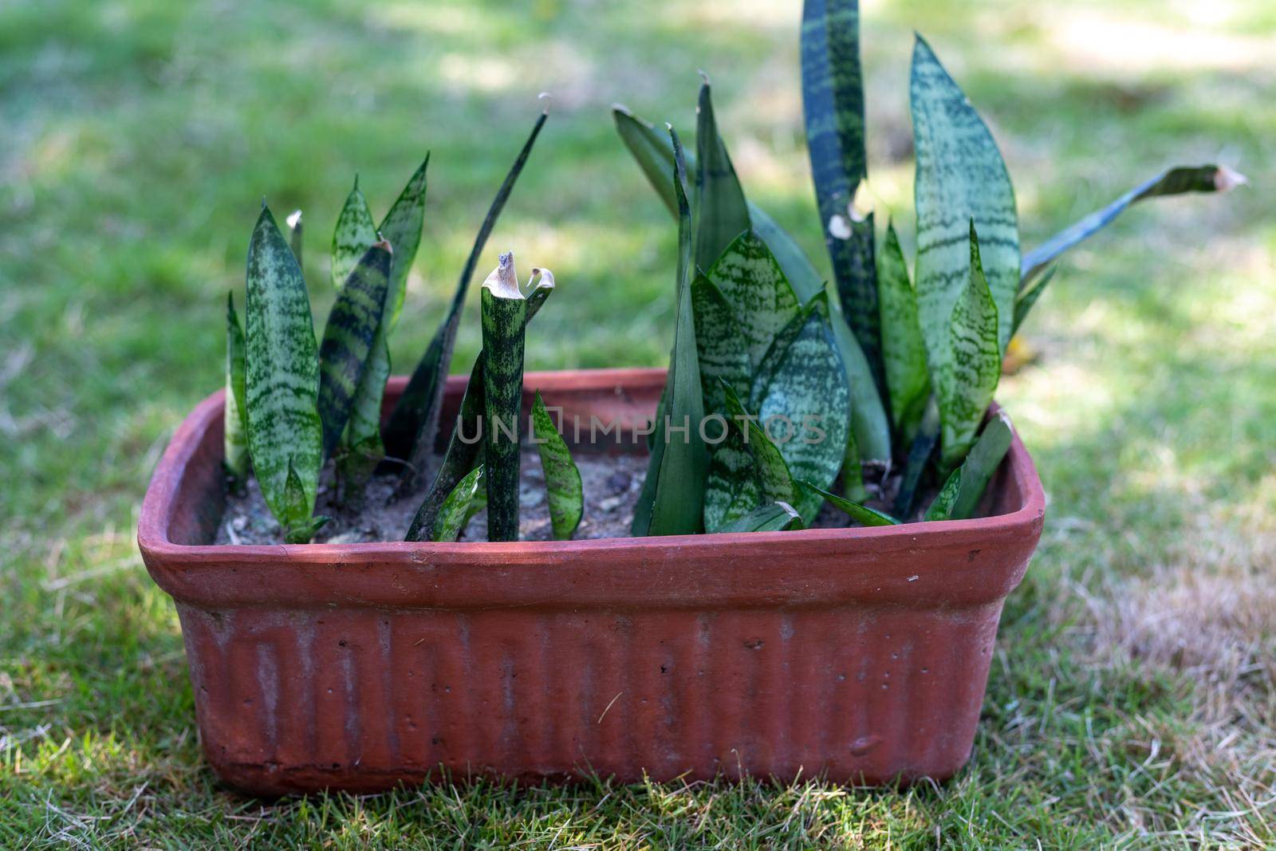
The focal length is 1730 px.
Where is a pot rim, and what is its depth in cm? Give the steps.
Position in the image: (540, 553)
Edges: (144, 508), (1044, 508)
Apparent size = 1044 - 144 = 900 px
Actual size ~ 47.5 cm
Depth = focal length * actual size / apparent size = 1730 * 47.5 / 900 = 91.3 cm
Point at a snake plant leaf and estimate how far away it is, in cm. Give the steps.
Position in the image: (682, 407)
Edges: (670, 533), (674, 131)
Apparent size = sqrt((674 - 670)**2 + (533 - 131)**2) = 402 px
Actual size ~ 22.7 cm
Depth = focal length * actual size / apparent size = 1730 * 22.7 / 402 = 97.7 cm
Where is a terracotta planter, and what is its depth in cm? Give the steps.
Position in the image: (584, 638)
Edges: (183, 632), (993, 638)
Apparent size = sqrt((993 - 183)**2 + (638 - 632)**2) = 810 px
Actual size ~ 44.7 cm
Depth = focal length * actual size / apparent size = 1730 * 44.7 / 810 = 95.5 cm
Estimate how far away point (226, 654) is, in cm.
94.8
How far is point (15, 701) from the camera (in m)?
1.08
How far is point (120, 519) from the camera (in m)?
1.31
